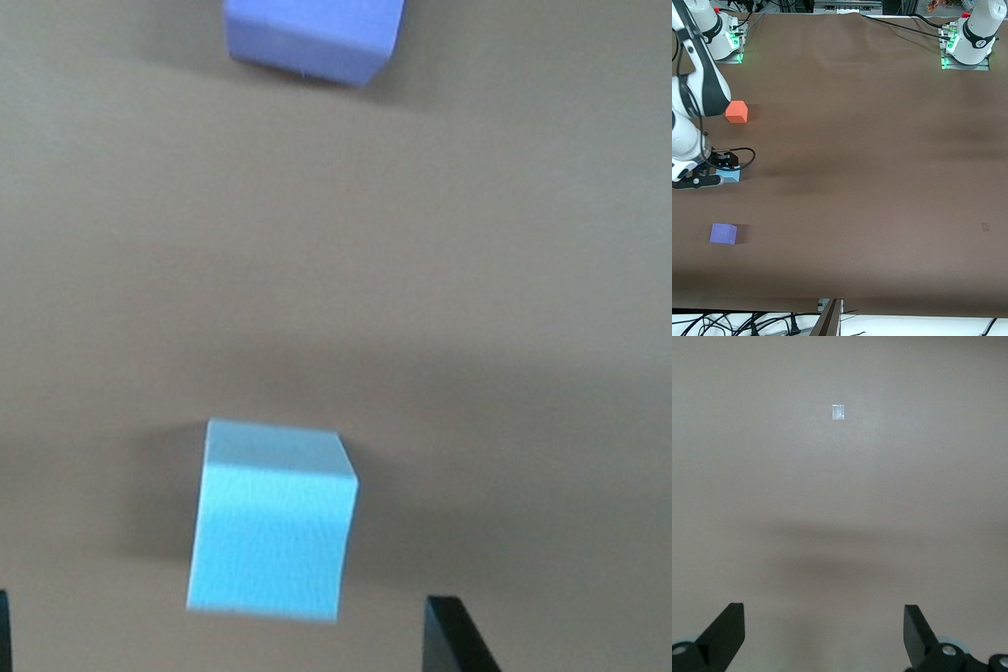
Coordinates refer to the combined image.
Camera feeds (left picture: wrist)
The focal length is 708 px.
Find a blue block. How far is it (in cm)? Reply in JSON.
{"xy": [270, 521], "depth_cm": 26.7}
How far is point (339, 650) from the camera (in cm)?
34.9
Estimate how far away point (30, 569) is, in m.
0.331
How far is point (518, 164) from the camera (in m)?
0.309
